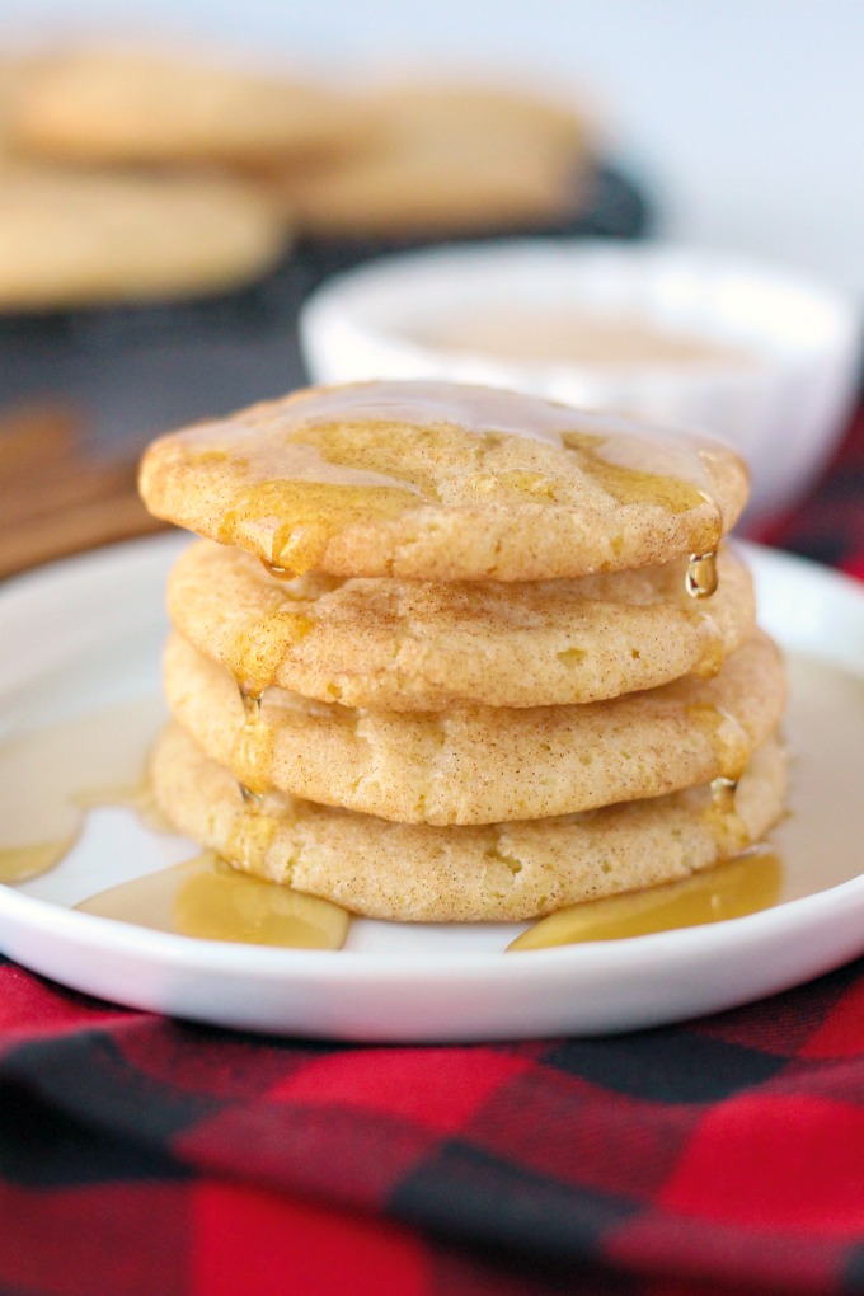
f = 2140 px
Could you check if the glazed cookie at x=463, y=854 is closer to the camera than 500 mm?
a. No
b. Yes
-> b.
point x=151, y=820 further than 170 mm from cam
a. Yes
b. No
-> a.
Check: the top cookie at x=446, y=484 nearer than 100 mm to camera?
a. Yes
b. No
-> b.
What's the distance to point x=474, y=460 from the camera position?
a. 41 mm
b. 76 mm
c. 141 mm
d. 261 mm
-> d.
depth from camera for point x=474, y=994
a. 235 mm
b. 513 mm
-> a.
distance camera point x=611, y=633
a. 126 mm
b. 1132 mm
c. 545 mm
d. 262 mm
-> d.
